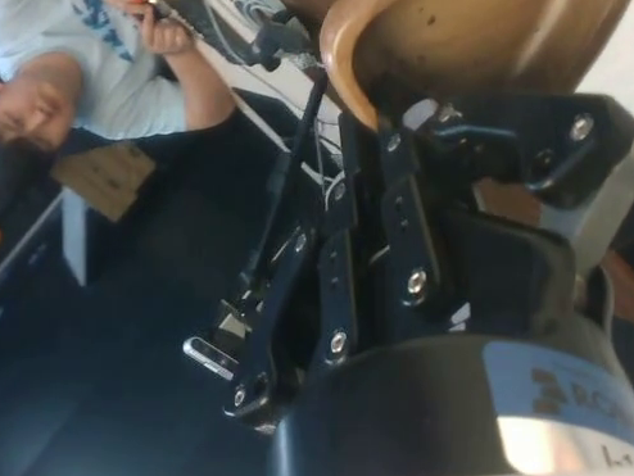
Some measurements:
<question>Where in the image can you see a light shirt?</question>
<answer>(69,30)</answer>
